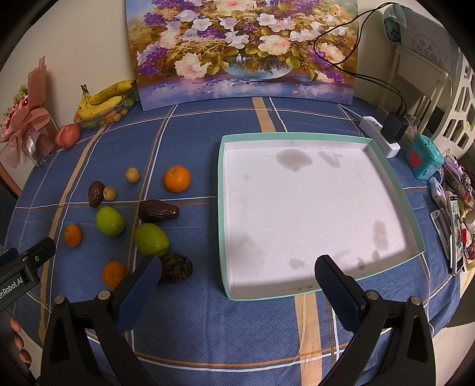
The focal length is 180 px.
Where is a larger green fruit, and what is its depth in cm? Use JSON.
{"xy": [150, 240], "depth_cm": 18.4}
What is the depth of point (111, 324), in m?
0.04
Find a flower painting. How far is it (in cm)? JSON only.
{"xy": [193, 50], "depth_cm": 30.2}
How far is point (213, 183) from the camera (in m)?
0.26
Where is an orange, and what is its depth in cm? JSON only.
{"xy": [177, 178], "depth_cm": 23.4}
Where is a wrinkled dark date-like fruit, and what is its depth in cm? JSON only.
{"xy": [152, 210], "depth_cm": 21.0}
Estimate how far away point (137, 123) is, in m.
0.36
